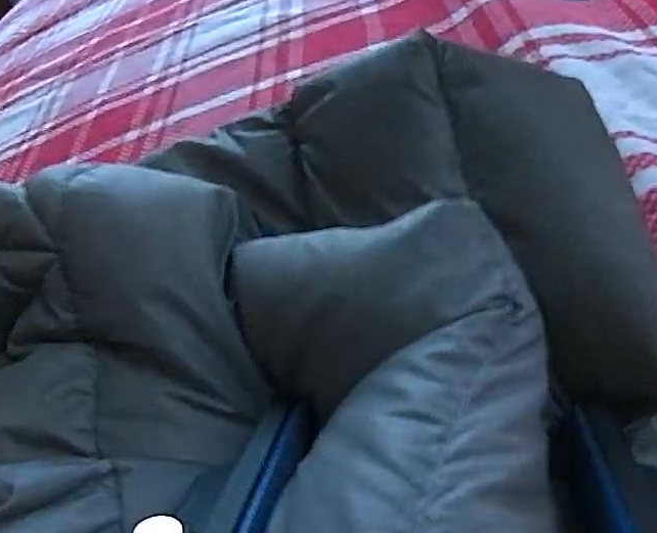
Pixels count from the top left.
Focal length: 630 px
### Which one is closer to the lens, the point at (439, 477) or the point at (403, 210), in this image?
point at (439, 477)

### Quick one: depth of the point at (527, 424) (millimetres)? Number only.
88

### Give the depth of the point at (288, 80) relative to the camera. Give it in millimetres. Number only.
255

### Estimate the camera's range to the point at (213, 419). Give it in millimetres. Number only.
109

